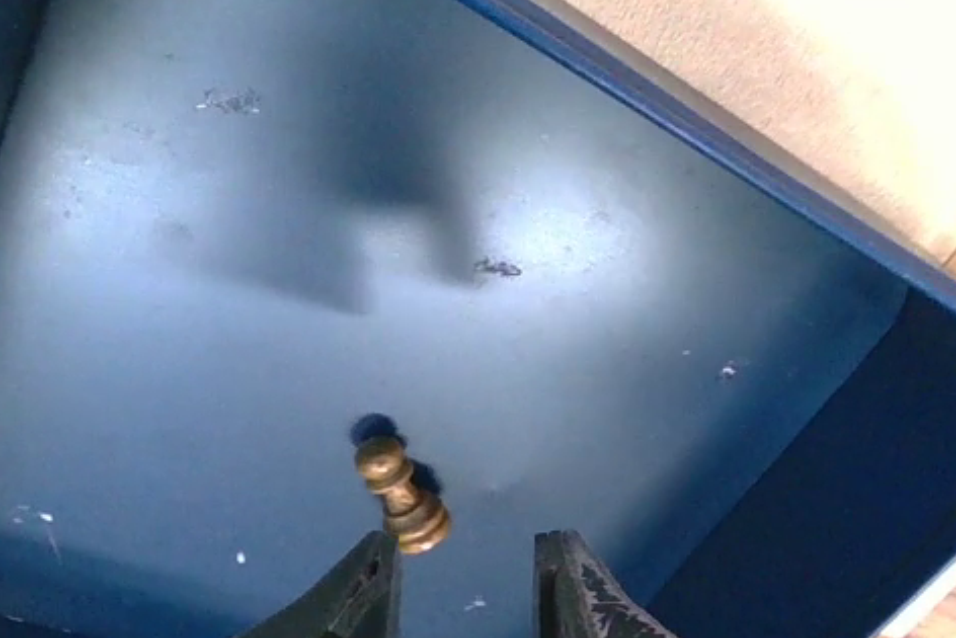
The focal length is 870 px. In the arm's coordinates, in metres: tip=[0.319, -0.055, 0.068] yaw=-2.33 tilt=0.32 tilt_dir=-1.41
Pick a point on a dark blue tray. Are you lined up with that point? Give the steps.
Dark blue tray: pixel (319, 195)
Spot straight below the gripper: (441, 383)
Offset right in the image ≈ -0.021 m
Offset up in the image ≈ 0.045 m
Image right, in the arm's axes = (cos(yaw), sin(yaw)) = (cos(-2.33), sin(-2.33)) = (-0.688, -0.725)
Image up, in the arm's axes = (-sin(yaw), cos(yaw)) = (0.725, -0.688)
Move = offset right × image right + offset up × image up = -0.021 × (-0.688, -0.725) + 0.045 × (0.725, -0.688) = (0.047, -0.016) m
Goal = tip + move = (0.319, -0.055) + (0.047, -0.016) = (0.366, -0.071) m
Length of the move = √(0.047² + (-0.016)²) = 0.050 m
Lined up (within 0.02 m)? 0.050 ≥ 0.02, so no
